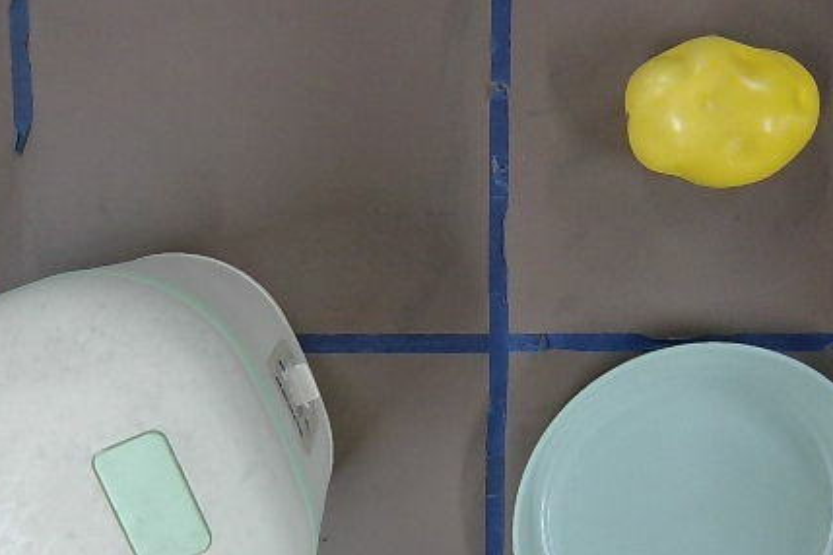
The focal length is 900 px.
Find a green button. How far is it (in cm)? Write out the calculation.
Location: (138, 472)
Endpoints: (118, 517), (187, 486)
Size in the image = √((187 − 118)² + (517 − 486)²) = 76 px
True size ≈ 2.5 cm
Distance from the camera = focal length × true size / size in the image = 900 × 2.5 / 76 = 29.6 cm
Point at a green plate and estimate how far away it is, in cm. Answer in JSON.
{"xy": [705, 491], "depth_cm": 49.1}
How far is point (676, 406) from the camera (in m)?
0.482
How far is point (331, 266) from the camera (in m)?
0.478
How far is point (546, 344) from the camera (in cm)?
48.5
